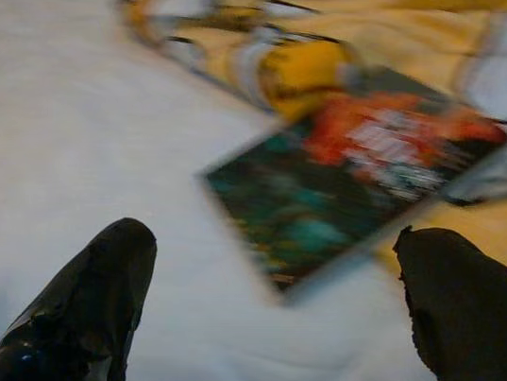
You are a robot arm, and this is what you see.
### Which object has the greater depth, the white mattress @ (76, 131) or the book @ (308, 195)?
white mattress

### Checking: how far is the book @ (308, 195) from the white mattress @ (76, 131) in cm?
27.0

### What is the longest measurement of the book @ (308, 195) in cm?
19.8

